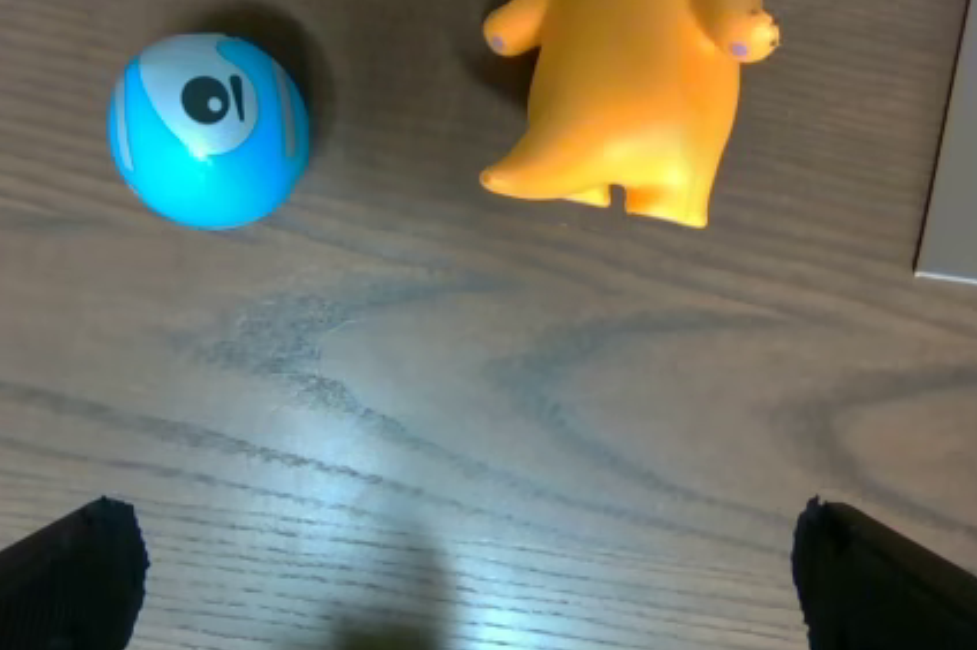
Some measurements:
right or left: gripper position relative to the blue ball in the photo? Format: JSON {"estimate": "right"}
If the gripper moves 25 cm forward, will its fingertips undershoot the blue ball? Format: JSON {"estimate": false}
Left or right: which way does the yellow toy travel to reach the blue ball in this shot? Format: JSON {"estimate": "left"}
